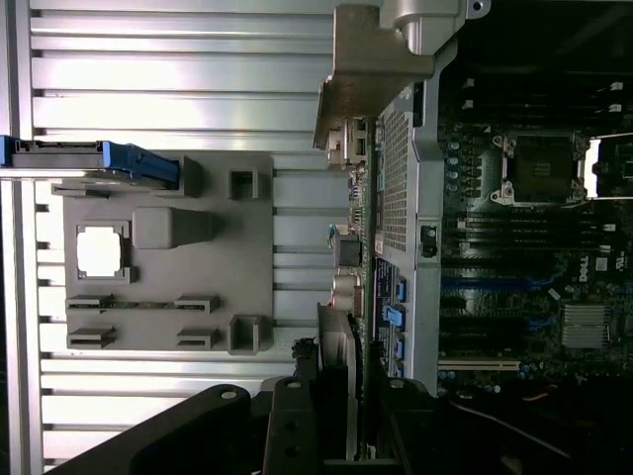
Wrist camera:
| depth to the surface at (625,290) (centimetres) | 39.5 |
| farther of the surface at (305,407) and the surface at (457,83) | surface at (457,83) |
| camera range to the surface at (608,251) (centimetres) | 39.0 |
